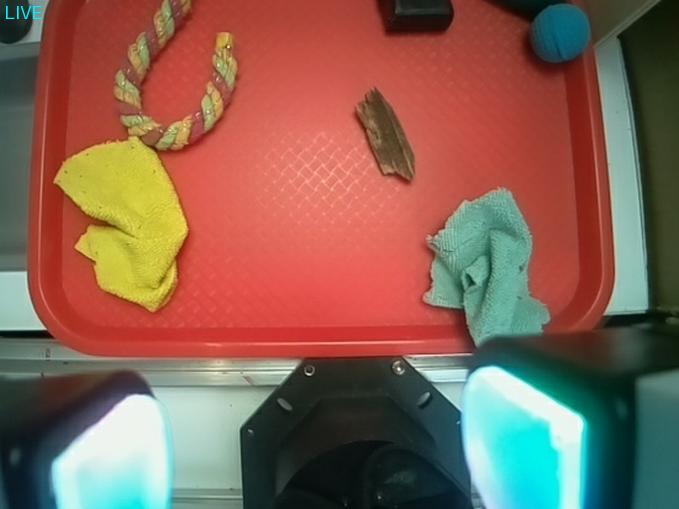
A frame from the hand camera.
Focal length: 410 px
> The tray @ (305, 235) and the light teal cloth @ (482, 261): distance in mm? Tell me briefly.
Close to 123mm.
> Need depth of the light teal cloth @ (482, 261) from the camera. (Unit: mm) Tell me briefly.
282mm from the camera.
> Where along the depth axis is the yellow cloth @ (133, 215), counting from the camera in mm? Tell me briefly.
Looks like 263mm.
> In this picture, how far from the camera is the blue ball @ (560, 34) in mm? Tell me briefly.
About 280mm.
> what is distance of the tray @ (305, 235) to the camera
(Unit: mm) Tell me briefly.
I'd estimate 283mm.
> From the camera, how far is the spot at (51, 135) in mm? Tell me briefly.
Depth: 265mm.
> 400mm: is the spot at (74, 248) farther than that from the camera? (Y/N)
N.
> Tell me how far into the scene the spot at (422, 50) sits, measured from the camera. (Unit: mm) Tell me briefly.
Around 298mm.
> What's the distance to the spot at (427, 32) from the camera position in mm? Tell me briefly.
Estimated at 299mm.
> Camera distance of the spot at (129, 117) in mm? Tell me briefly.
The spot at (129, 117) sits about 268mm away.
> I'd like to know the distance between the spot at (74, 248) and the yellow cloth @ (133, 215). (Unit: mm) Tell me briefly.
54mm
